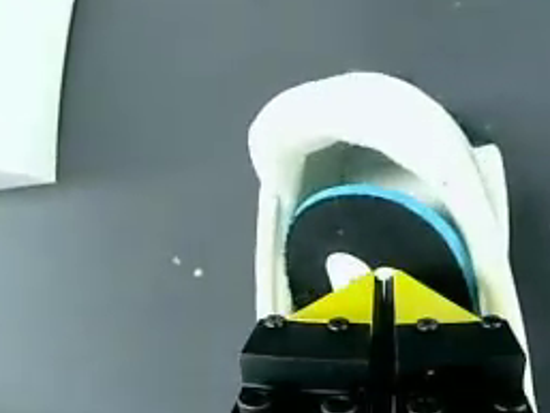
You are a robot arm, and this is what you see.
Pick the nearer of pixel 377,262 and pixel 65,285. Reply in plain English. That would be pixel 377,262.
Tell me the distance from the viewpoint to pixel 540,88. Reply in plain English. Approximately 17.9cm.
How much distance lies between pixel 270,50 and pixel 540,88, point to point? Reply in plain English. About 14.1cm apart.
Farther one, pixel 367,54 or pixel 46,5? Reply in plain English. Pixel 46,5 is further.
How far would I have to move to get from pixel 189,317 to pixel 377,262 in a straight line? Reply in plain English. Close to 14.9cm.
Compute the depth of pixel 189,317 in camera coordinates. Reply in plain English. It's about 24.0cm away.
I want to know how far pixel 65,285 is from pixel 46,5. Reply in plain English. About 18.8cm apart.
